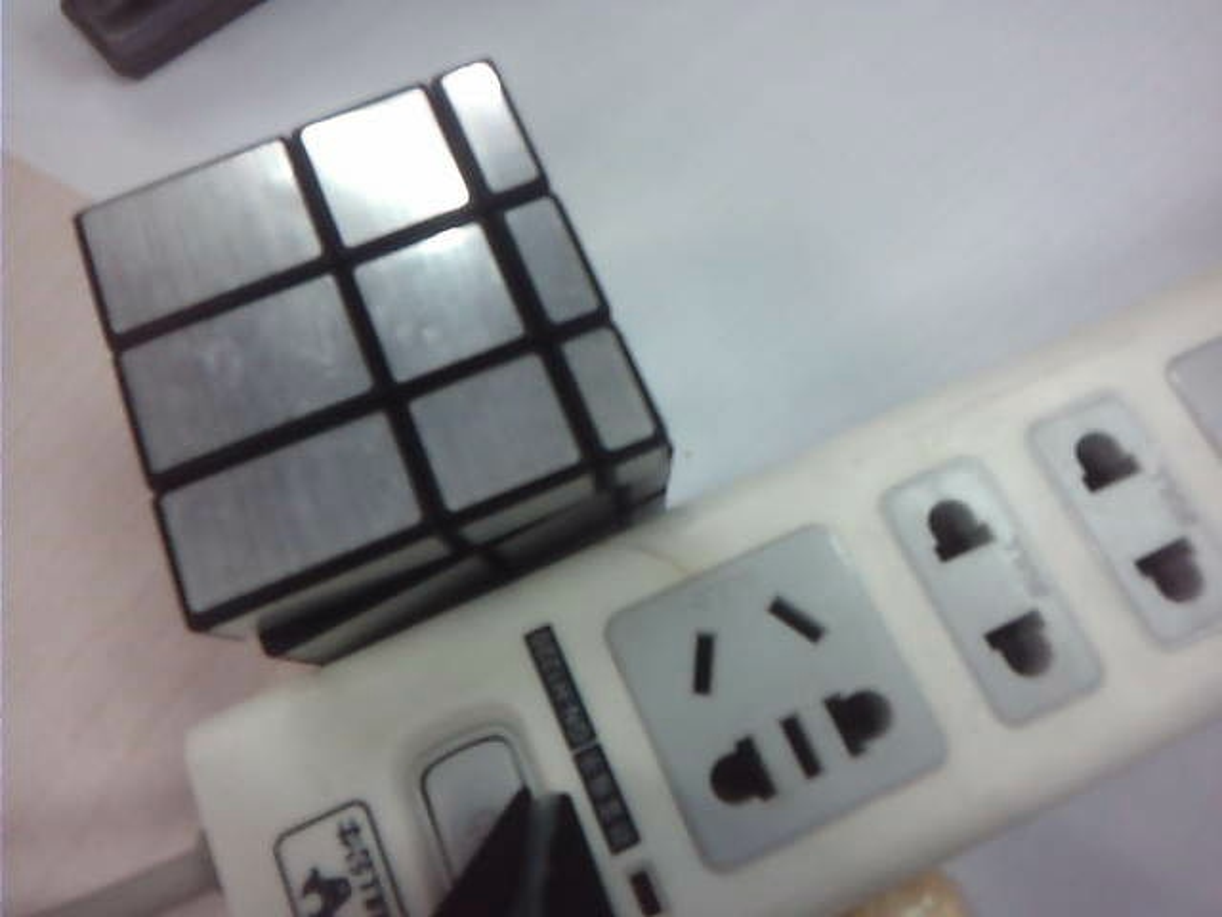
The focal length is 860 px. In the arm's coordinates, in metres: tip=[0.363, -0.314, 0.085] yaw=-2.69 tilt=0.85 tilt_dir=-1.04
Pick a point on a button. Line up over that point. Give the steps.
Button: at (472, 782)
Where the gripper would land: (562, 803)
Gap right in the picture ≈ -0.011 m
Gap up in the picture ≈ 0.002 m
Picture right, in the arm's axes = (cos(yaw), sin(yaw)) = (cos(-2.69), sin(-2.69)) = (-0.900, -0.436)
Picture up, in the arm's axes = (-sin(yaw), cos(yaw)) = (0.436, -0.900)
Move = gap right × picture right + gap up × picture up = -0.011 × (-0.900, -0.436) + 0.002 × (0.436, -0.900) = (0.011, 0.003) m
Goal = tip + move = (0.363, -0.314) + (0.011, 0.003) = (0.374, -0.311) m
Distance to move = √(0.011² + 0.003²) = 0.011 m
Lined up before the move (within 0.02 m)? 0.011 < 0.02, so yes
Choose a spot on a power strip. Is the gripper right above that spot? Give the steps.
Power strip: at (842, 667)
Where the gripper would land: (562, 803)
Gap right in the picture ≈ 0.035 m
Gap up in the picture ≈ 0.017 m
Picture right, in the arm's axes = (cos(yaw), sin(yaw)) = (cos(-2.69), sin(-2.69)) = (-0.900, -0.436)
Picture up, in the arm's axes = (-sin(yaw), cos(yaw)) = (0.436, -0.900)
Move = gap right × picture right + gap up × picture up = 0.035 × (-0.900, -0.436) + 0.017 × (0.436, -0.900) = (-0.024, -0.031) m
Goal = tip + move = (0.363, -0.314) + (-0.024, -0.031) = (0.339, -0.345) m
Distance to move = √((-0.024)² + (-0.031)²) = 0.039 m
Lined up (within 0.02 m)? 0.039 ≥ 0.02, so no
